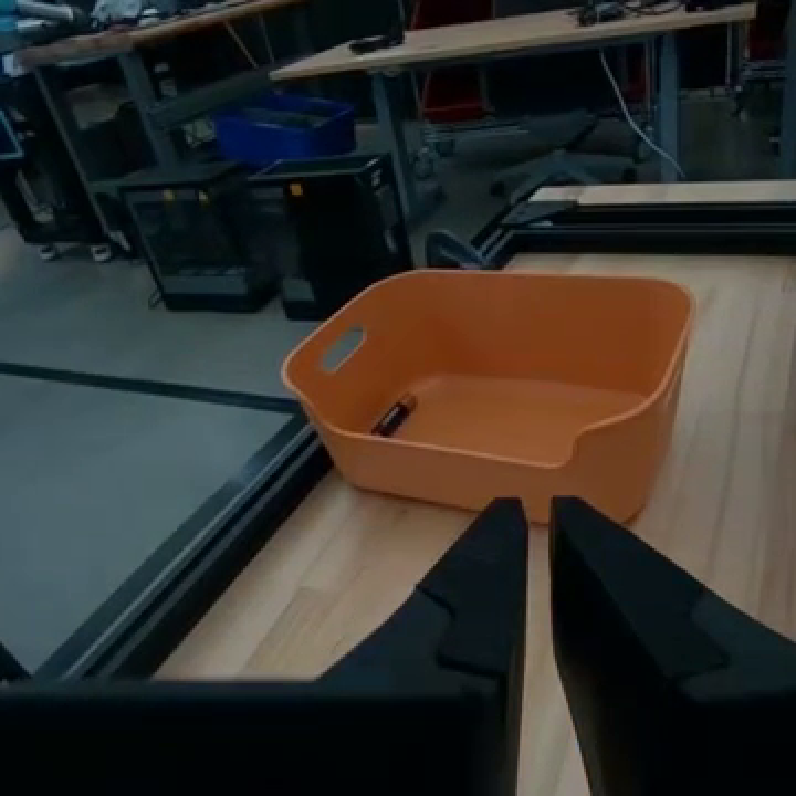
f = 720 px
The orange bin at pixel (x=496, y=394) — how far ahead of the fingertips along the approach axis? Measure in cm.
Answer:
34.8 cm
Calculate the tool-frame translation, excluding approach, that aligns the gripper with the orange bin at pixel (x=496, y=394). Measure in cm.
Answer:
right 0.9 cm / down 9.9 cm
